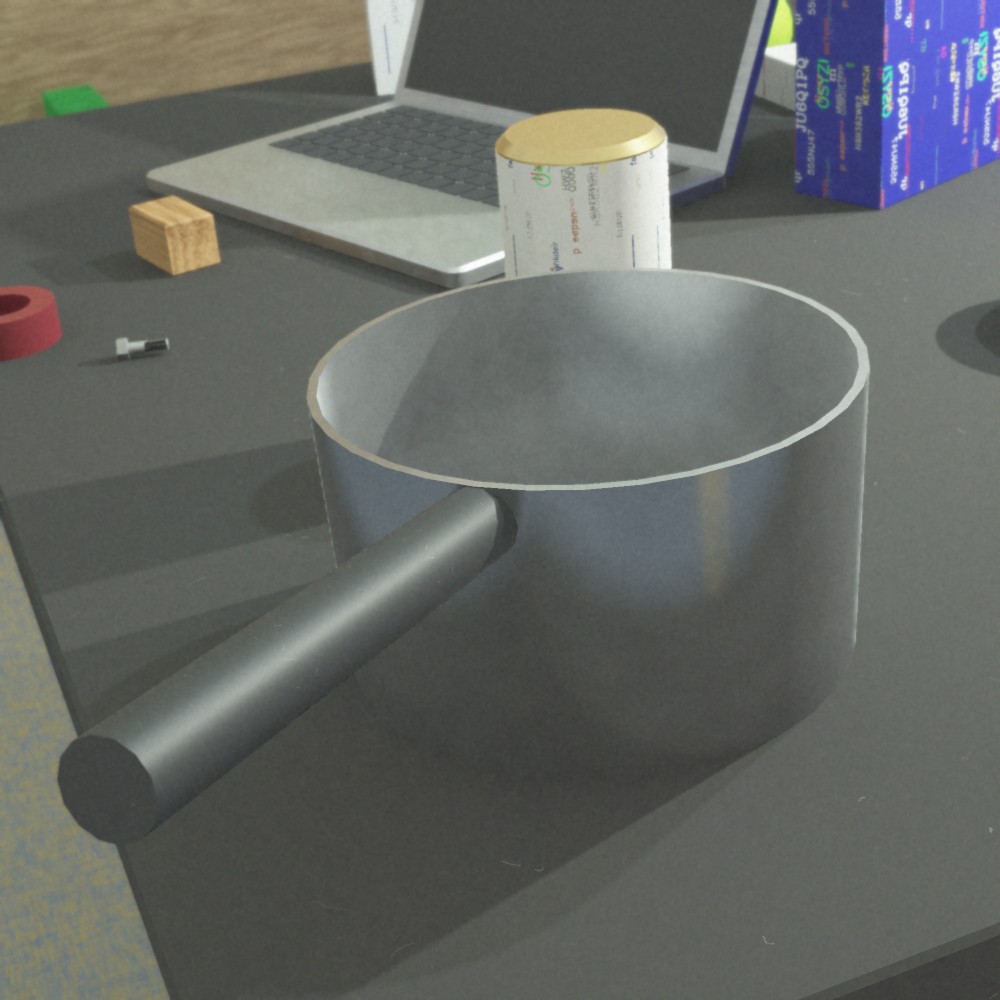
Question: how far the surface at (700, 446) from the block located at (174, 235)
Tell me briefly.
Answer: My estimate is 403 mm.

Question: How far is the laptop located at (454, 110) to the surface at (336, 189)? Tell me briefly.
Answer: I get 168 mm.

Question: is the pot located at (573, 575) further away than 300 mm from cam
Answer yes or no.
Answer: Yes.

Question: Kindly provide the distance between the bolt located at (138, 347) and the pot located at (573, 575). Tell me briefly.
Answer: Roughly 411 mm.

Question: Of the block located at (174, 235) and the laptop located at (454, 110), which sits deeper in the scene? Tell me briefly.
Answer: The laptop.

Question: Work out how far the bolt located at (138, 347) is from the camera's viewpoint. Tell me briefly.
Answer: Close to 812 mm.

Question: What's the z-distance of the surface at (336, 189) from the camera? Tell me briefly.
Answer: I'd say 996 mm.

